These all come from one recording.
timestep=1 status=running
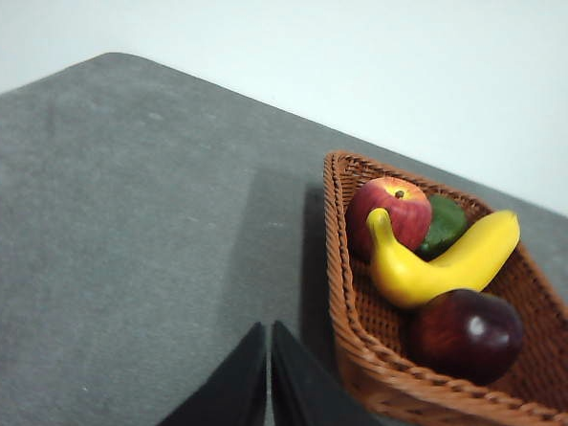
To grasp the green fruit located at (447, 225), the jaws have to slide right.
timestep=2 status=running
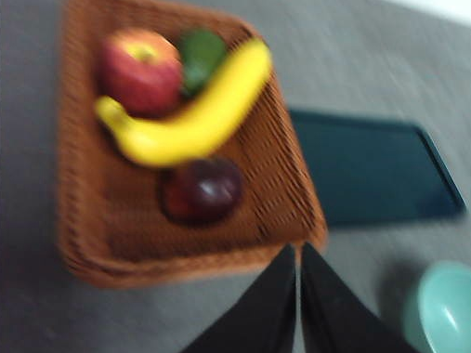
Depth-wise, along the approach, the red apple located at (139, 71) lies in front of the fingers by 0.239 m.
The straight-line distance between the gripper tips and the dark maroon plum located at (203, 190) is 0.203 m.
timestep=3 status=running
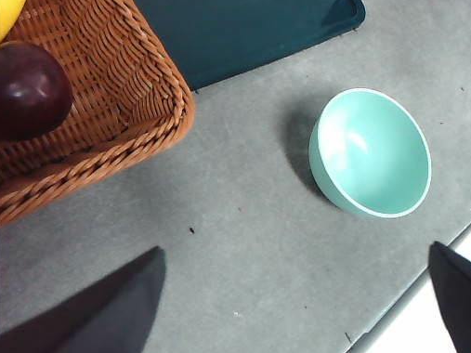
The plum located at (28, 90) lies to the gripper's left.
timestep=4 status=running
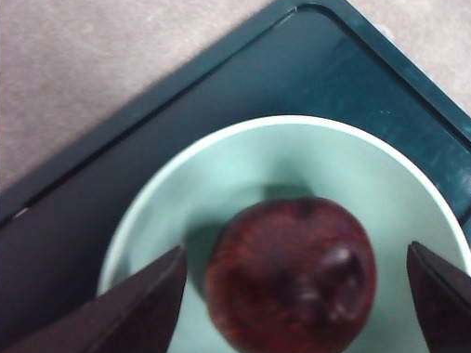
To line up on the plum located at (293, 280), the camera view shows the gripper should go down.
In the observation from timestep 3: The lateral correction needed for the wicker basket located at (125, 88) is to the left.
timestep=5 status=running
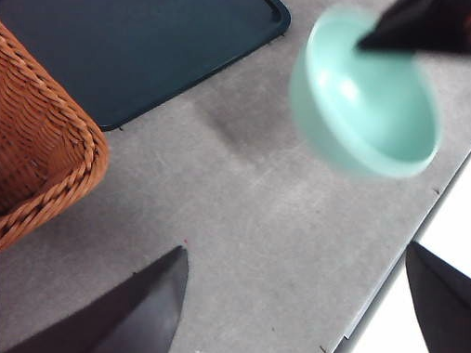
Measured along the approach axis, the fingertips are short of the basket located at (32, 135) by 0.179 m.
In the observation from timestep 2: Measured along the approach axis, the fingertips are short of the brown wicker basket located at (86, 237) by 0.126 m.
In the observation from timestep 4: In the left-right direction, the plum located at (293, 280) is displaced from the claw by 0.003 m left.
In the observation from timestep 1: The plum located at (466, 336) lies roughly 0.187 m from the fingertips.
